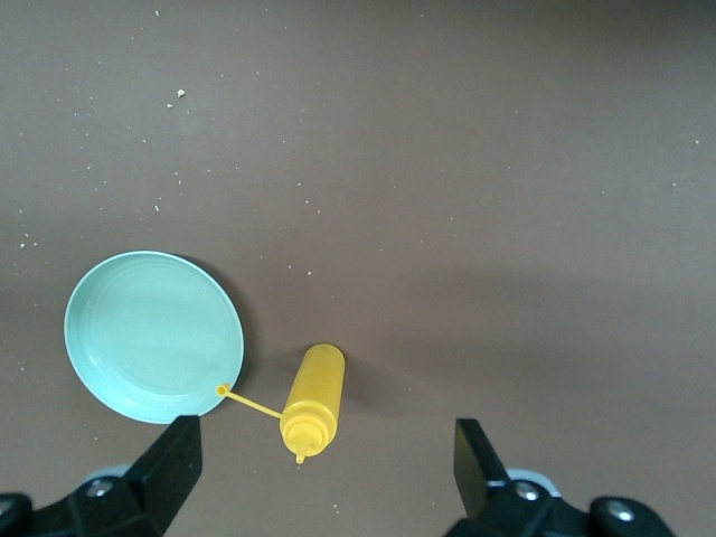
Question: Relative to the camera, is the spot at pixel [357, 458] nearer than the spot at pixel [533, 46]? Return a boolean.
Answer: False

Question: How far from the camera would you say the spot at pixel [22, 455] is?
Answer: 533mm

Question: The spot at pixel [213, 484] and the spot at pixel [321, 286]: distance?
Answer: 290mm

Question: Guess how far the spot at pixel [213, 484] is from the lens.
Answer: 533mm

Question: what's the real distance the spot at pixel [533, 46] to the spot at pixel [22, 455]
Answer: 751mm

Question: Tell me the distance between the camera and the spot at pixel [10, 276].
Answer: 489mm

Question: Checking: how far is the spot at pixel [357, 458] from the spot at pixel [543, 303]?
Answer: 282mm

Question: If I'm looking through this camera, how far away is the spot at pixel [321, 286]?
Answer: 479mm

